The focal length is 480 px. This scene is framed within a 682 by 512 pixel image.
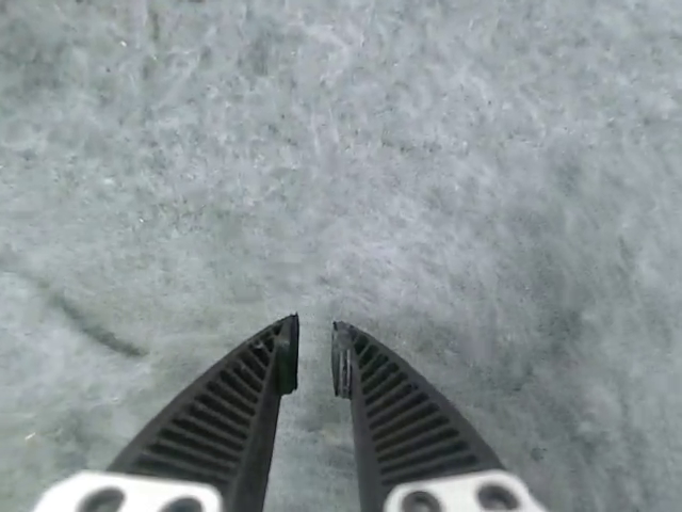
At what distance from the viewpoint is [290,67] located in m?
0.176

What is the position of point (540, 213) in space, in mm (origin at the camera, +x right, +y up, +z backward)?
(68, 15, -172)

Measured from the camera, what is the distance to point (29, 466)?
12.8cm

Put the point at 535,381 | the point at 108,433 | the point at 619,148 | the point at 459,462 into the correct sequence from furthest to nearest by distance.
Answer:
the point at 619,148 → the point at 535,381 → the point at 108,433 → the point at 459,462

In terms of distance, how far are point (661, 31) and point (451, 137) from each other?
0.369 ft

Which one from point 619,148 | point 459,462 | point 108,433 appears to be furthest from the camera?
point 619,148

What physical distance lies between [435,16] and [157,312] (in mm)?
152

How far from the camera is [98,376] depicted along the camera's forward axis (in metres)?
0.138

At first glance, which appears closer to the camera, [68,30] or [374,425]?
[374,425]

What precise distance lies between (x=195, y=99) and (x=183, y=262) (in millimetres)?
59

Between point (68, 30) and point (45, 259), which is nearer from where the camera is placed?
point (45, 259)

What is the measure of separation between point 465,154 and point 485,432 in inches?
3.77

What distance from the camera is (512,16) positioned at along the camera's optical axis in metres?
0.197

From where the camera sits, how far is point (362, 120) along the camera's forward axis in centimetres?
17.4

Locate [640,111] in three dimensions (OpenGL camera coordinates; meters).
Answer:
(0.114, 0.057, -0.190)

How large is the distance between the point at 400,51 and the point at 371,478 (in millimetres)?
156

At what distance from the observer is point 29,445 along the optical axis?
0.130 m

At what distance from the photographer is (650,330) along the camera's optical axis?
0.164 m

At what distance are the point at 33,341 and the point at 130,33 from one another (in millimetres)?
110

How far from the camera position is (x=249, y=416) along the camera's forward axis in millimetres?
96

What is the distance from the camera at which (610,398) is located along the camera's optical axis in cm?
15.5

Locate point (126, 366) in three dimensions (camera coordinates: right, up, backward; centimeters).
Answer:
(-6.6, -3.2, -14.1)

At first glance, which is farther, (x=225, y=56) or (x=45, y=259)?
(x=225, y=56)
